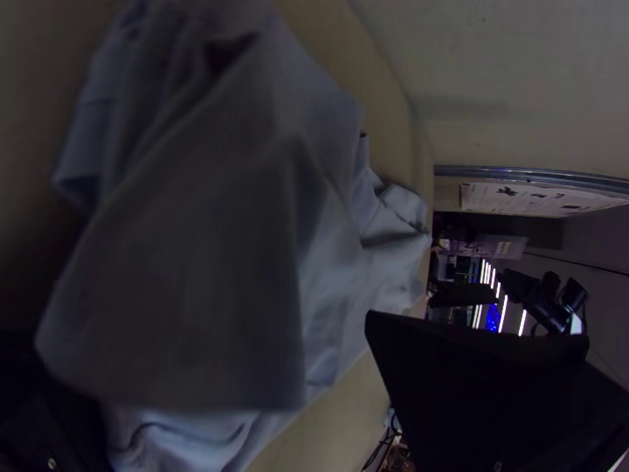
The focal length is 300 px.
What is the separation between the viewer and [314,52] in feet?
0.587

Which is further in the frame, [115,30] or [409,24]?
[409,24]

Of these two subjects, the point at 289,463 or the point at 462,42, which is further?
the point at 462,42

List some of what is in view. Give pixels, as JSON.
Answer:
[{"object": "shirt", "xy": [209, 263]}]

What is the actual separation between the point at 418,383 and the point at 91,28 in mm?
140

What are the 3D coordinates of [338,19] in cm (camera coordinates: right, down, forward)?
(2.8, -19.2, 21.9)

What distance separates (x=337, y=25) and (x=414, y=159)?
0.361 meters

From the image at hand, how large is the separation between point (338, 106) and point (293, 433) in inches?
9.46

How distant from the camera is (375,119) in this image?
12.00 inches

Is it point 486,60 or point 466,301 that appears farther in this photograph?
point 466,301

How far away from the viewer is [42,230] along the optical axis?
2.22 inches

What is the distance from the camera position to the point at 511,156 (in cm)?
74.6

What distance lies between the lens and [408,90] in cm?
47.6

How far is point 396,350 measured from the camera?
0.081 meters

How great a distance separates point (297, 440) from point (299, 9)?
32.8 centimetres

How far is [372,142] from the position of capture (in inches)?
11.72

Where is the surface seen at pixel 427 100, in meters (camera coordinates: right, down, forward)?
(0.221, -0.254, 0.506)

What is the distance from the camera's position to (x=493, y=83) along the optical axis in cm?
39.4
